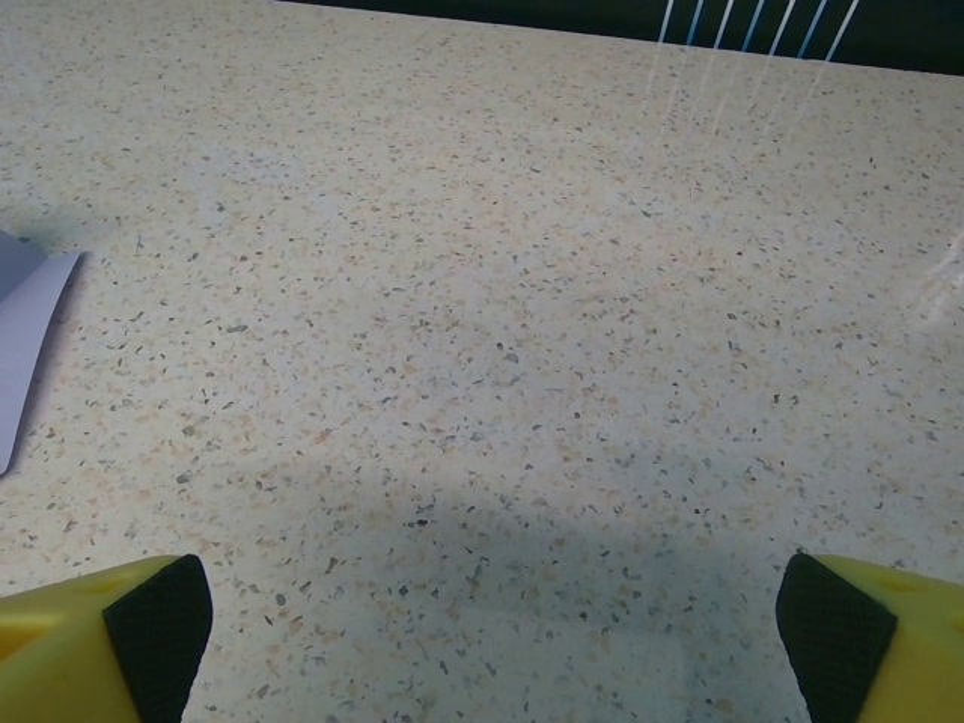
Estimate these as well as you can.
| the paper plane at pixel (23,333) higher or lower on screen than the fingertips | higher |
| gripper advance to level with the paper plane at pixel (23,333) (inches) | 5 |
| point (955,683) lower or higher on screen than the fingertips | lower |
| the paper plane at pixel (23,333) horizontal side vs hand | left |
